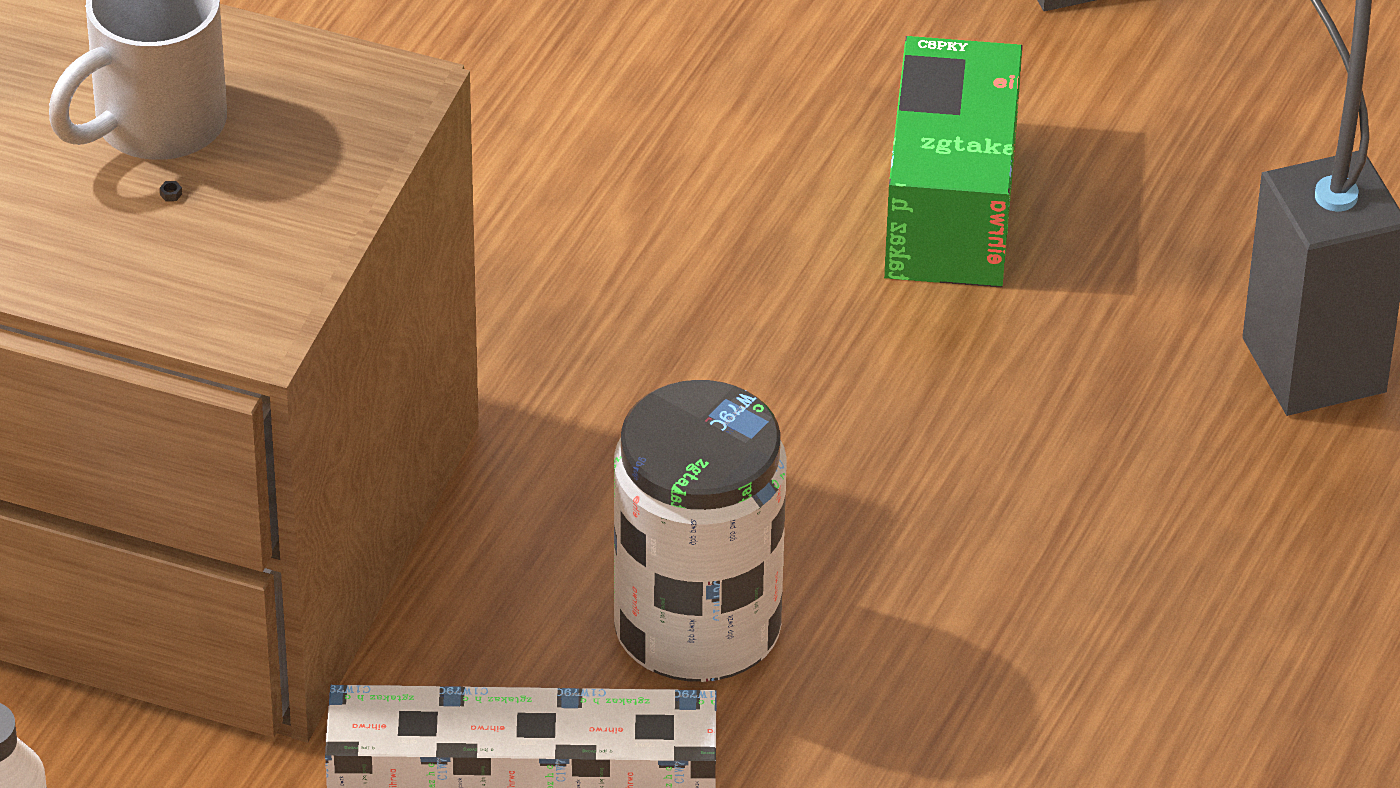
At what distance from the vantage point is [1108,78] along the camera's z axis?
3156 mm

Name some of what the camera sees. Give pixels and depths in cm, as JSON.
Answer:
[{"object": "box", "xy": [953, 161], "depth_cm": 299.8}, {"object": "jar", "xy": [699, 531], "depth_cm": 273.7}]

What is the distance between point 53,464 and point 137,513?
4.8cm

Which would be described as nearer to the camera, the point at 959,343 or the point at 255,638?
the point at 255,638

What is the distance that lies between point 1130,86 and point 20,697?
0.766 m

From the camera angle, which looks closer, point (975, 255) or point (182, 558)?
point (182, 558)

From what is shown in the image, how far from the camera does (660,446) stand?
8.999ft

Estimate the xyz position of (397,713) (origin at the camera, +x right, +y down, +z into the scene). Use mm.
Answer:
(-153, 162, 2761)

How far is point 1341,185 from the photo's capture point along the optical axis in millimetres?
2892

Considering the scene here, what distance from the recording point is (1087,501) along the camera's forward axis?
2920 mm

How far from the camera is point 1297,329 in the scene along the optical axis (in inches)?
114.81

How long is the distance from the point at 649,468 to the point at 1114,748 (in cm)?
28.6

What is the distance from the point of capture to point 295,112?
2746mm

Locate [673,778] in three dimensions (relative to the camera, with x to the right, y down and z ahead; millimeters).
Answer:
(-13, 194, 2752)

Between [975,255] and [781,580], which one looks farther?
[975,255]

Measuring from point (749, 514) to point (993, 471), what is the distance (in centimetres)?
23.7

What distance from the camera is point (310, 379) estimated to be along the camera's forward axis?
2642mm

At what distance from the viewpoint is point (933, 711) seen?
281.4cm
